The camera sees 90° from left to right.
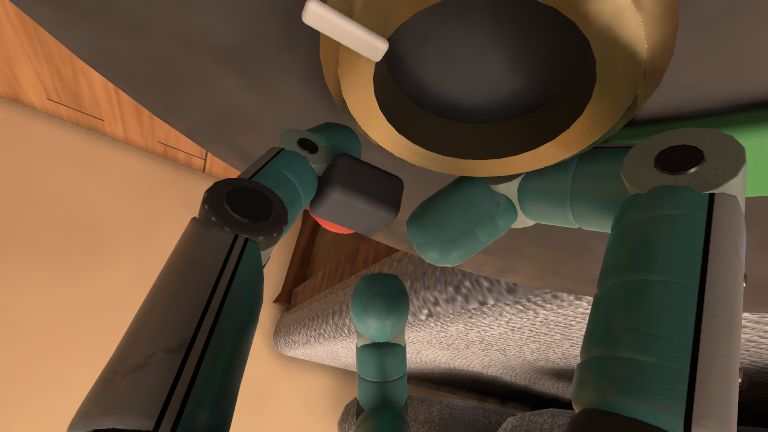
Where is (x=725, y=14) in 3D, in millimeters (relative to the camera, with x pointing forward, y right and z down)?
(91, 81, -48)

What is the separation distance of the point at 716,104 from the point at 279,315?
1.142 metres

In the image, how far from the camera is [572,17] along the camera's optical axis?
0.051m

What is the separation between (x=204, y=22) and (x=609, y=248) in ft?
0.417

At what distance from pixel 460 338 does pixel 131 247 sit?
3.063 feet

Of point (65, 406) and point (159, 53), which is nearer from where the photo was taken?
point (159, 53)

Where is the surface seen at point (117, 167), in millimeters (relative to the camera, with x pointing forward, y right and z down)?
(1066, -740, -135)

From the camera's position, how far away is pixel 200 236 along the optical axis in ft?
0.235

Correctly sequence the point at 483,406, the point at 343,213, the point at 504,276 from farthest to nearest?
the point at 483,406 → the point at 504,276 → the point at 343,213

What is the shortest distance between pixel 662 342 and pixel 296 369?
46.00 inches

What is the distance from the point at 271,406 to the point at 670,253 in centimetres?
116.1

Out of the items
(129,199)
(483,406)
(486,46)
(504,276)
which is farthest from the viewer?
(129,199)

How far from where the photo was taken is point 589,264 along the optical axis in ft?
0.729

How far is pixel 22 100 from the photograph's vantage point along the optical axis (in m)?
1.000

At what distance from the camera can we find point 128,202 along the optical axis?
41.30 inches

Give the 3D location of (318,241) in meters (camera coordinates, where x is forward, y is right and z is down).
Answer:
(1.265, -0.216, 0.084)

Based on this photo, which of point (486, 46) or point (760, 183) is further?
point (760, 183)

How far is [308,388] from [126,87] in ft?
3.594

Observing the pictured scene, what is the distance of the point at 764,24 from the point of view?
3.60 inches

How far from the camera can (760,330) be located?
11.03 inches

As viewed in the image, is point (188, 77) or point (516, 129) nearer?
point (516, 129)

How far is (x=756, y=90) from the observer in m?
0.107

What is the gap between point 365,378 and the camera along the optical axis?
0.129 meters
